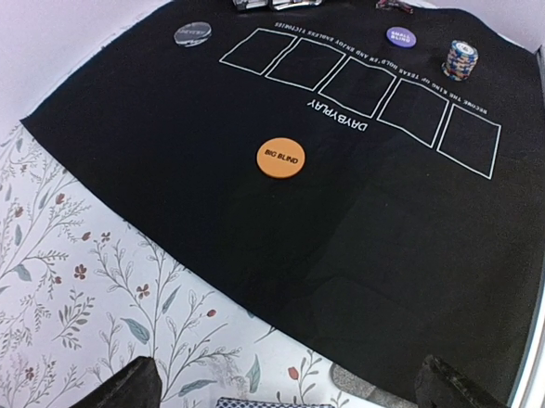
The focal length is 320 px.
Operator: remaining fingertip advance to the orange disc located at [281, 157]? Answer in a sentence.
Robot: Depth-wise, along the approach, the orange disc located at [281, 157] lies in front of the fingers by 9.8 inches.
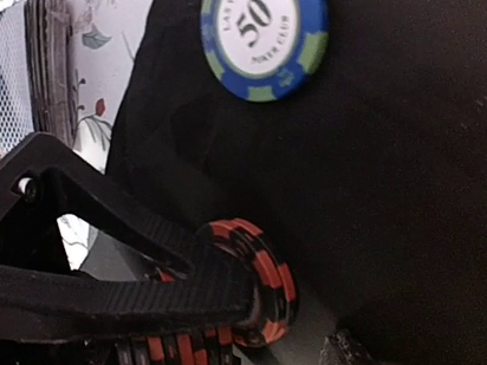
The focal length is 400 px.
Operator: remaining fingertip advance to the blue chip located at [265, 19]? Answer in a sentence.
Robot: Depth-wise, along the approach, the blue chip located at [265, 19] lies in front of the fingers by 1.3 inches.
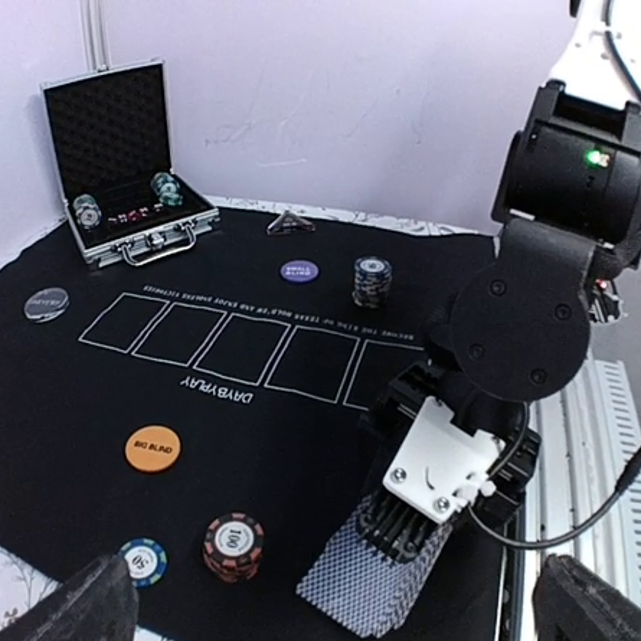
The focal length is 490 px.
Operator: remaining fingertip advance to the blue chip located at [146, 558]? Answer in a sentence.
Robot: Depth-wise, along the approach, the blue chip located at [146, 558] lies in front of the fingers by 6.1 inches.
